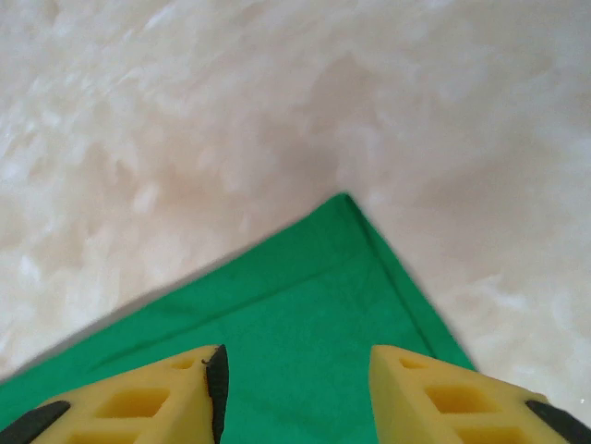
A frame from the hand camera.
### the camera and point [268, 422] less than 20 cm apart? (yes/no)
Yes.

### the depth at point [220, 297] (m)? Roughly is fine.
I'd say 0.16 m.

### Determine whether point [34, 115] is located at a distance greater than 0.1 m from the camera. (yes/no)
Yes.

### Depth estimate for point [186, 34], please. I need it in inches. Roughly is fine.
About 7 in.

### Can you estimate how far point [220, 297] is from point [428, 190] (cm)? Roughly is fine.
About 10 cm apart.

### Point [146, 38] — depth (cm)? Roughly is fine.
That's 19 cm.

